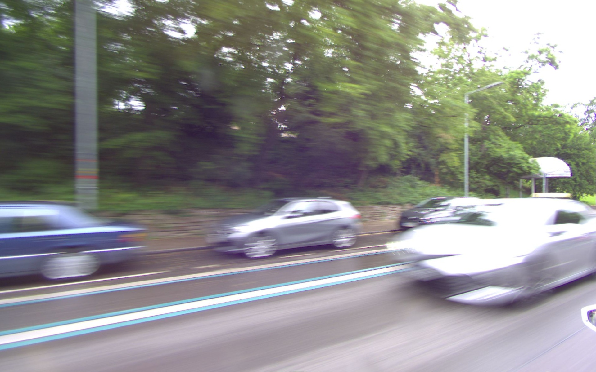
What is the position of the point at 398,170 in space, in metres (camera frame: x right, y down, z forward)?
(8.54, -1.51, 26.55)

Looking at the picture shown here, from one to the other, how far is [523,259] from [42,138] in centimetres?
1589

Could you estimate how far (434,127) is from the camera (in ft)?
53.8

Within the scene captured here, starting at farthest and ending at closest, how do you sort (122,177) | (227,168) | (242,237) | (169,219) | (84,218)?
(227,168)
(122,177)
(169,219)
(242,237)
(84,218)

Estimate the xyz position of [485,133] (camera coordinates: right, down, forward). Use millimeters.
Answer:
(16482, -4691, 27242)

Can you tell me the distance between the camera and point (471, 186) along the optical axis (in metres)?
25.0

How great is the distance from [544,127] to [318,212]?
30.6 meters

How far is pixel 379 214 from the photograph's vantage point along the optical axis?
16.7m

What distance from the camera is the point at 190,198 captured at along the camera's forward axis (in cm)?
1061

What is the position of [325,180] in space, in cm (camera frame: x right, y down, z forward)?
(147, -42, 1799)

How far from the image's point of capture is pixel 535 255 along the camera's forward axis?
4338 millimetres

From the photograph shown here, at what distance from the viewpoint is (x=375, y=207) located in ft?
54.7

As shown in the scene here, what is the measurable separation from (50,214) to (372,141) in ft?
31.4

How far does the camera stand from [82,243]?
560 cm

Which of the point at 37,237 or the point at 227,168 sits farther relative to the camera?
the point at 227,168

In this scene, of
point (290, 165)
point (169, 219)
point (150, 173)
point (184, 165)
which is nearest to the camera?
point (169, 219)

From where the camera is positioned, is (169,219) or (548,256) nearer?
(548,256)

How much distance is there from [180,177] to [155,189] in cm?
189

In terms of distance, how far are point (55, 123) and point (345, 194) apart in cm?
1315

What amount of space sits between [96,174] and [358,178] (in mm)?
13190

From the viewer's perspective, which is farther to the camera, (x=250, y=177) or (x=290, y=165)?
(x=290, y=165)

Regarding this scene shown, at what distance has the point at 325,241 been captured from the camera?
8698 mm

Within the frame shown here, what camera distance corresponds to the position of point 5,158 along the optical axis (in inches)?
408
